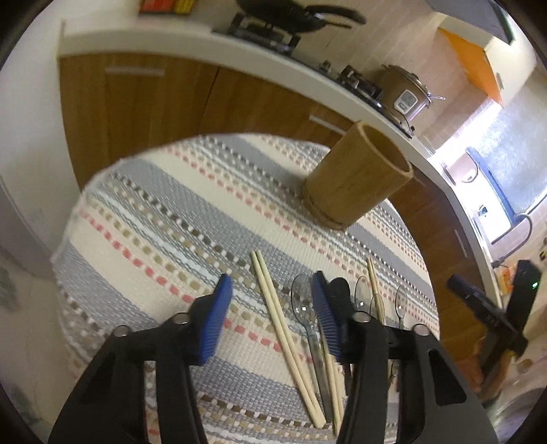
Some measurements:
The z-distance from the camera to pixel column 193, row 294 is 16.2 cm.
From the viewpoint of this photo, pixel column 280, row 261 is 21.8 cm away.
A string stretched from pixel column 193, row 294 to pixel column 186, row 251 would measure 4.0 cm.
